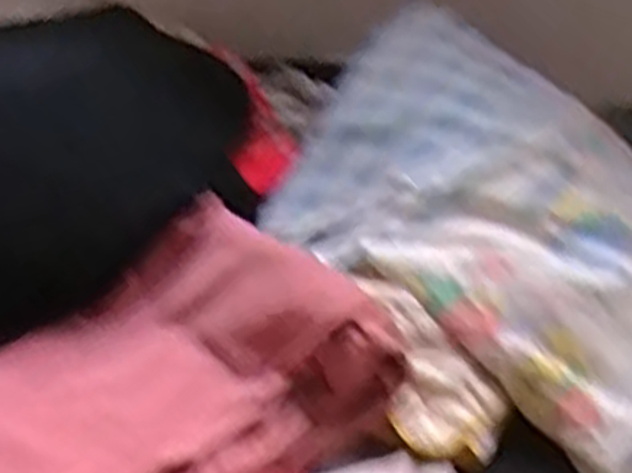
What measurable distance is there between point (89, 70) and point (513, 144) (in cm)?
37.3

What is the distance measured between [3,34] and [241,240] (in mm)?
304

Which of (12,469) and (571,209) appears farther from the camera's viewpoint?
(571,209)

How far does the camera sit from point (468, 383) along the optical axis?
2.421 feet

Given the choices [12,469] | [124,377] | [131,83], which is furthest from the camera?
[131,83]

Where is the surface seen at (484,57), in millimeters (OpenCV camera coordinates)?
(159, -170, 999)

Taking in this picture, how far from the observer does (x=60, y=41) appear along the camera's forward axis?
0.93 metres

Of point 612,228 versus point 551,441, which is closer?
point 551,441

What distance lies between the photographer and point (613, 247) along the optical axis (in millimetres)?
828

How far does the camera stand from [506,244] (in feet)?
2.63

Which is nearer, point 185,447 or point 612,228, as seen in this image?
point 185,447

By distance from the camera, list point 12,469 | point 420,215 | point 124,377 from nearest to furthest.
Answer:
point 12,469 → point 124,377 → point 420,215

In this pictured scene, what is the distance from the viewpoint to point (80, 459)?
67.8 centimetres

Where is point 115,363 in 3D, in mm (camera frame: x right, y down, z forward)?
(-147, 94, 761)

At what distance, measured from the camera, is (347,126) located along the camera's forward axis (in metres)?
0.94

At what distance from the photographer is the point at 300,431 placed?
2.363 ft

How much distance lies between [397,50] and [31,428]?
1.584 ft

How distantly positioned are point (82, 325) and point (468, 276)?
0.977 feet

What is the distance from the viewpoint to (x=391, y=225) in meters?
0.82

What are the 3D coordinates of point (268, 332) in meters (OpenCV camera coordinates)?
(-0.035, 0.070, 0.757)

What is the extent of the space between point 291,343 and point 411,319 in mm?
92

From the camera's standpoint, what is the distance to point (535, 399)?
2.388 ft

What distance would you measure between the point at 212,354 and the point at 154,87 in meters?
0.29
